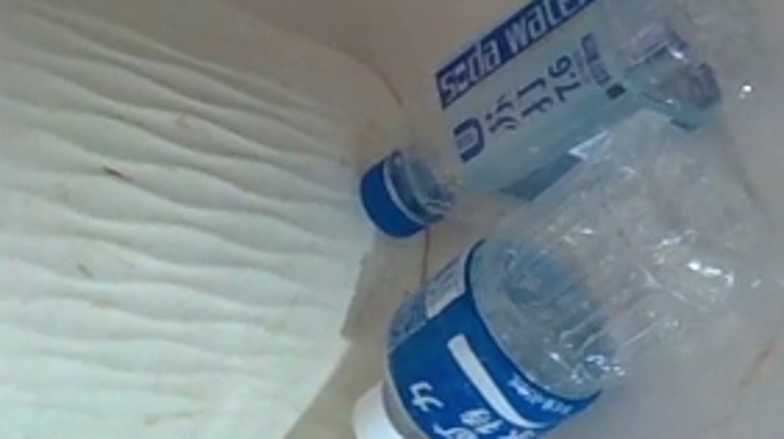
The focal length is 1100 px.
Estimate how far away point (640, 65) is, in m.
0.329
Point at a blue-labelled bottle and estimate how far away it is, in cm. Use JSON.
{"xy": [601, 48], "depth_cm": 33.5}
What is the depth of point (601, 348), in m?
0.323
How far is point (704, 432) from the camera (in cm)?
33.6
